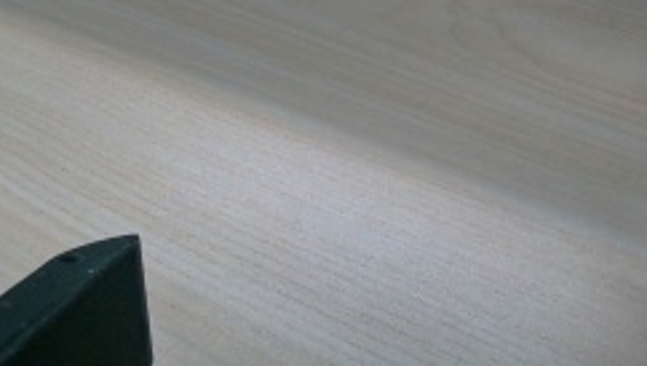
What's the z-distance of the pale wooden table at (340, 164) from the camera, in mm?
It's 149 millimeters away.

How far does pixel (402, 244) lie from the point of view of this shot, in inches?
Roughly 5.2 inches from the viewpoint.

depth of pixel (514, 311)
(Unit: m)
Close to 0.118 meters.

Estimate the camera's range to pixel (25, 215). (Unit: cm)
14.9 centimeters.

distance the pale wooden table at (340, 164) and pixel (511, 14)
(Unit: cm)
My estimate is 7.9 centimeters.

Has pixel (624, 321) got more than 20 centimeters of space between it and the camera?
No.

